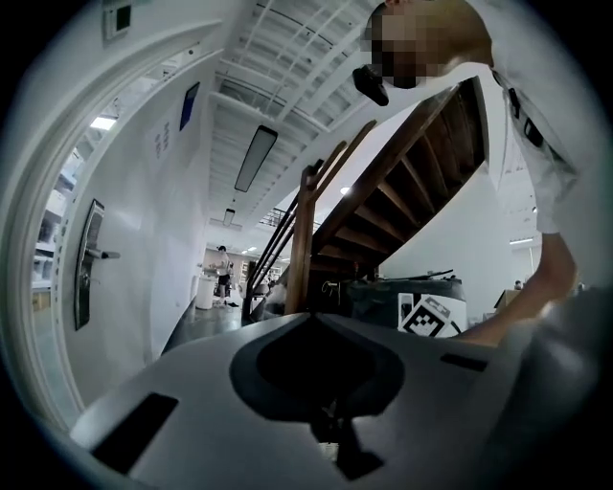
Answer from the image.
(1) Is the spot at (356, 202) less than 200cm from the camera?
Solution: yes
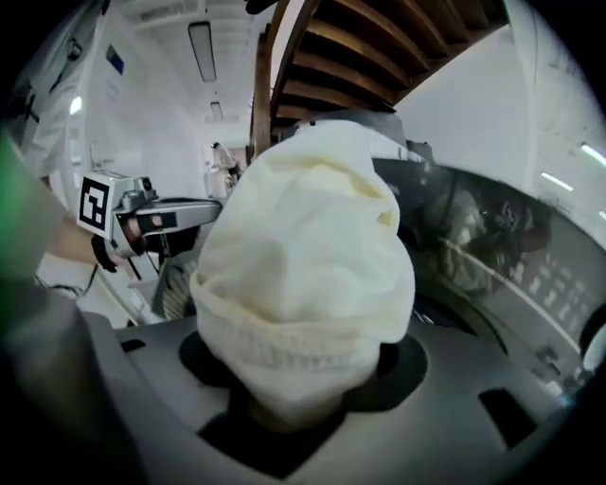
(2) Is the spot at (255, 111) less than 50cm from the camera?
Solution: no
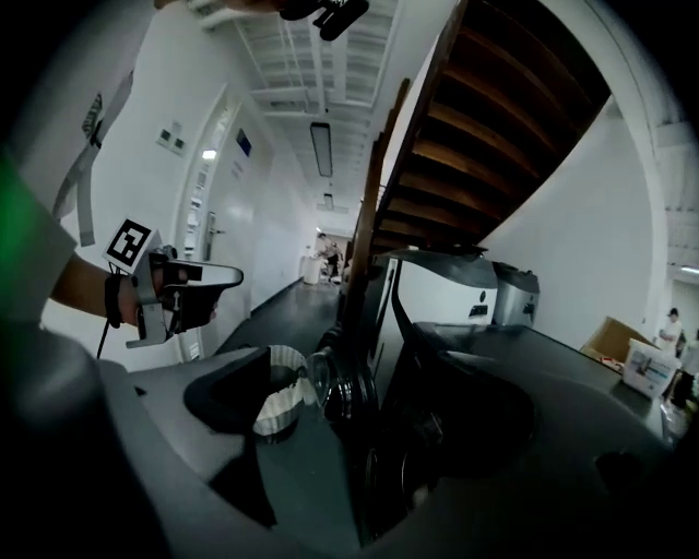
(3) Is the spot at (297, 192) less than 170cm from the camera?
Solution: no
